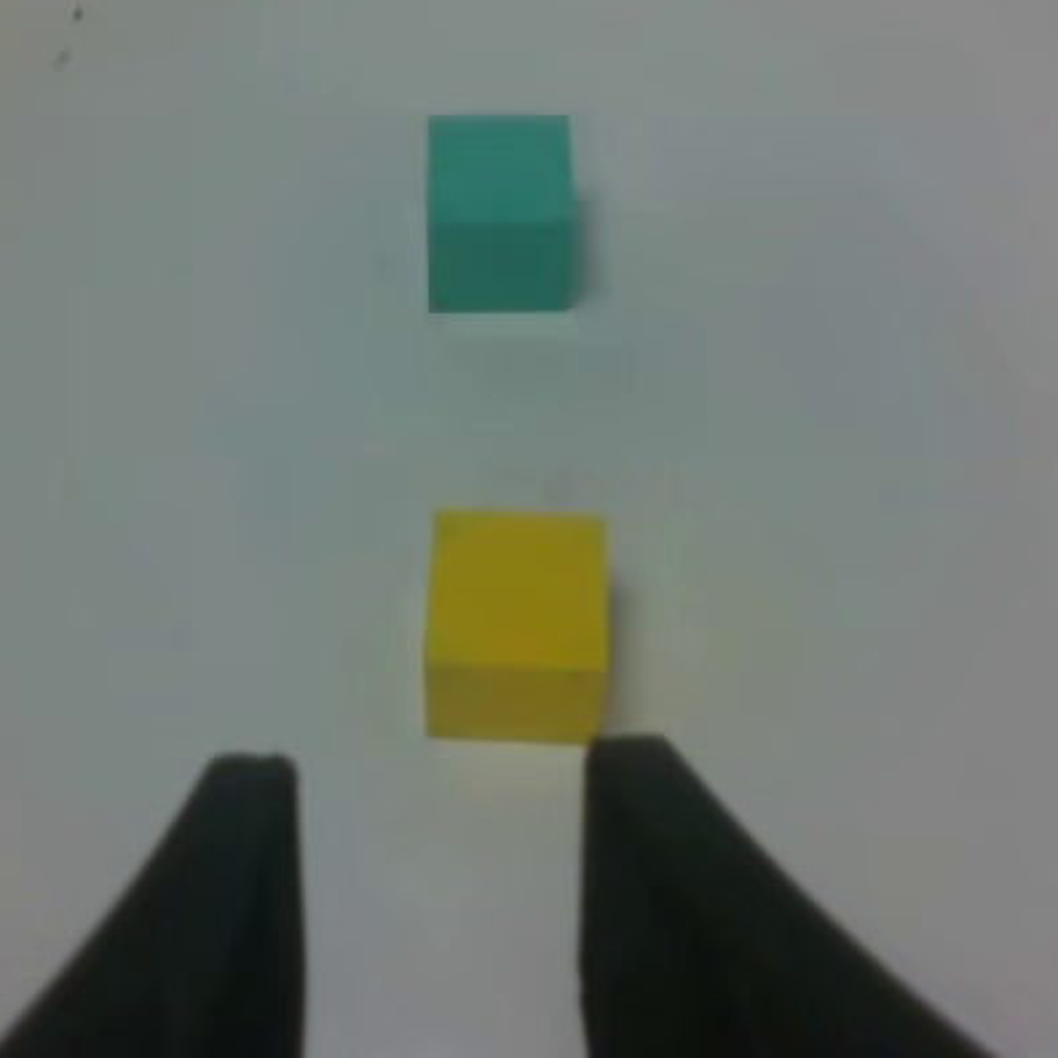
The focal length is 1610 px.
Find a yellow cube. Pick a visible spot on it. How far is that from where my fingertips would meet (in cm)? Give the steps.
Where the fingertips would meet: at (421, 839), depth ≈ 12.0 cm
Yellow cube: at (518, 625), depth ≈ 34.2 cm
Ahead = object depth - fingertip depth = 34.2 - 12.0 = 22.2 cm
Right of the fingertips ≈ 2.9 cm
Down from the fingertips ≈ 1.2 cm
Distance = √(ahead² + right² + down²) = √(22.2² + 2.9² + 1.2²) = 22.4 cm
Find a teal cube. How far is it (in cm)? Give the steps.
Location: (499, 212)
Edges: (503, 116), (503, 312)
Apparent size = 312 - 116 = 196 px
Real size ≈ 5.2 cm
Distance = focal length × real size / apparent size = 1610 × 5.2 / 196 = 42.7 cm
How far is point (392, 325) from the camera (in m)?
0.434
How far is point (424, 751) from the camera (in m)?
0.356
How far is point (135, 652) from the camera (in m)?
0.374
